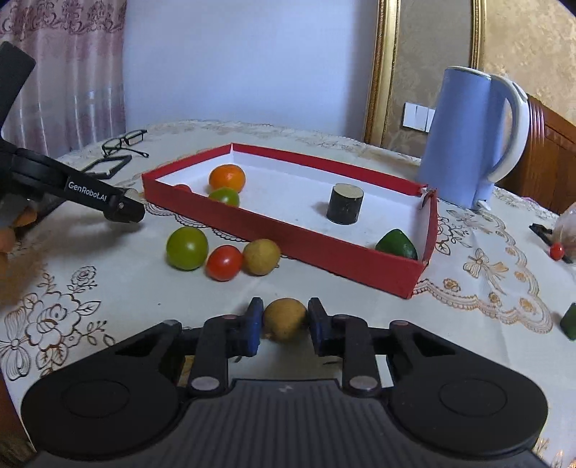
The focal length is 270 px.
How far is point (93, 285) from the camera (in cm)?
17.9
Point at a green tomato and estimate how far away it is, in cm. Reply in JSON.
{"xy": [187, 247], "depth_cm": 19.3}
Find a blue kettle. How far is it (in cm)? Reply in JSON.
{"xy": [468, 136], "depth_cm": 32.6}
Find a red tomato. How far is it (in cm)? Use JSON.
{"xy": [224, 261], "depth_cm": 19.0}
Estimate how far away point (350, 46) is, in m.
0.801
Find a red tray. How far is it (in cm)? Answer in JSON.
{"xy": [310, 244], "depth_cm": 20.9}
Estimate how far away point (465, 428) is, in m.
0.035
